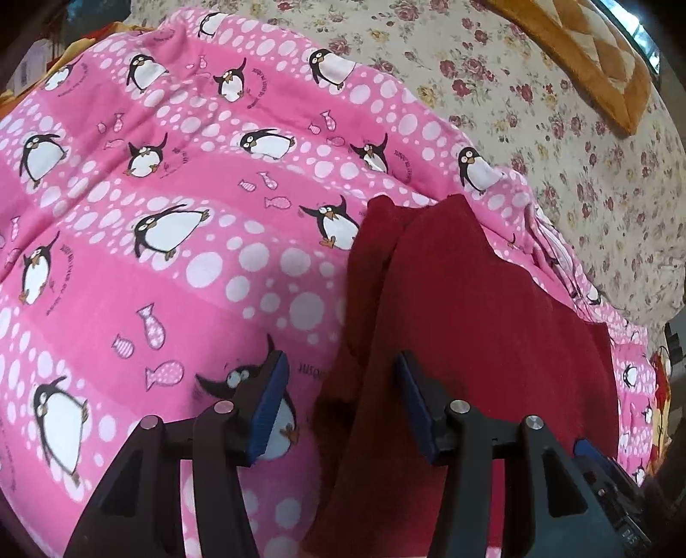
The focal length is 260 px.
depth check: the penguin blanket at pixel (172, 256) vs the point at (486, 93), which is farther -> The point at (486, 93), it's more distant.
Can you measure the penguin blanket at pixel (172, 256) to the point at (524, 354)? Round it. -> Looks like 9 inches.
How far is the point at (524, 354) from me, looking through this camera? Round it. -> 5 inches from the camera.
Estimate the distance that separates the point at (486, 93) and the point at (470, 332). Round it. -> Looks like 11 inches.
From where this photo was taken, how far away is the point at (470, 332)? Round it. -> About 5 inches from the camera.
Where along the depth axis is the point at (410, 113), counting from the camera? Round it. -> The point at (410, 113) sits about 9 inches away.
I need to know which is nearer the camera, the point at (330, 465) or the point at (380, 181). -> The point at (330, 465), it seems.
